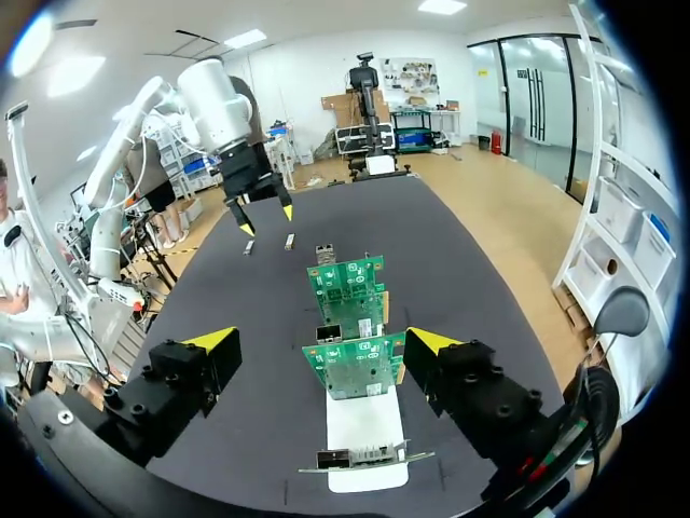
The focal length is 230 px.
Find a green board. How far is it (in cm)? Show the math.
Pixel: (348, 294)
Opposite edges: (319, 305), (383, 294)
Apparent size = √((383 - 319)² + (305 - 294)²) = 65 px
Physical size ≈ 6.3 cm
Depth = focal length · physical size / apparent size = 230 · 6.3 / 65 = 22.3 cm
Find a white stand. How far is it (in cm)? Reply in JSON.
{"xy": [362, 421], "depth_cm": 19.3}
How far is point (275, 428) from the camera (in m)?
0.20
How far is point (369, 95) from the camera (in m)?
1.78
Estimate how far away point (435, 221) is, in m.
0.47
